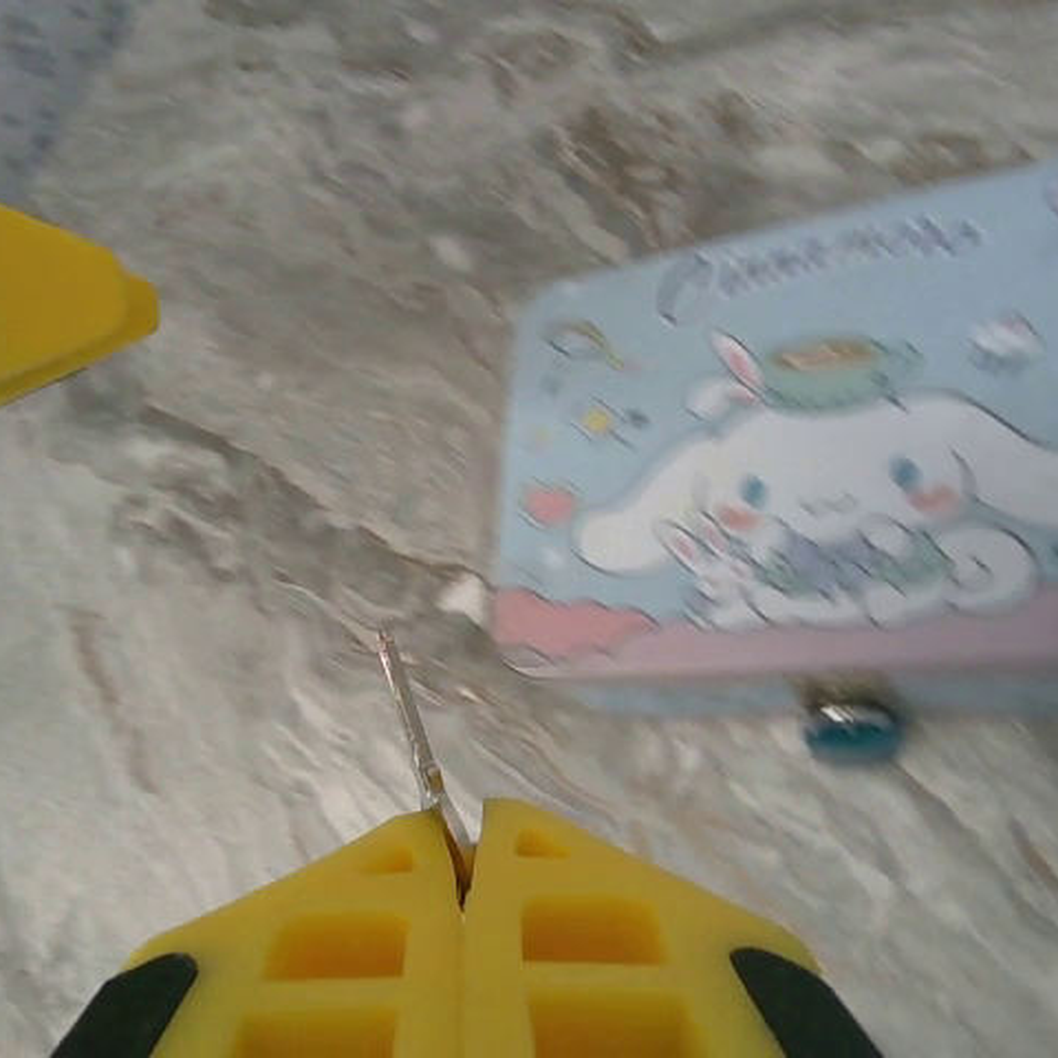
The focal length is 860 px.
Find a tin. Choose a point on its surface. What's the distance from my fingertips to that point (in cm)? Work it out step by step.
Where the fingertips would meet: at (461, 855), depth ≈ 9.4 cm
Tin: at (803, 441), depth ≈ 21.4 cm
Ahead = object depth − fingertip depth = 21.4 − 9.4 = 12.0 cm
Right of the fingertips ≈ 8.7 cm
Down from the fingertips ≈ -5.7 cm
Total distance = √(ahead² + right² + down²) = √(12.0² + 8.7² + (-5.7)²) = 15.9 cm
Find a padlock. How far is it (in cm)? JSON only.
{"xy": [849, 724], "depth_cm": 22.9}
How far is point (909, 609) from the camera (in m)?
0.187
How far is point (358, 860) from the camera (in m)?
0.079
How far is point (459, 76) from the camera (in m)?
0.464
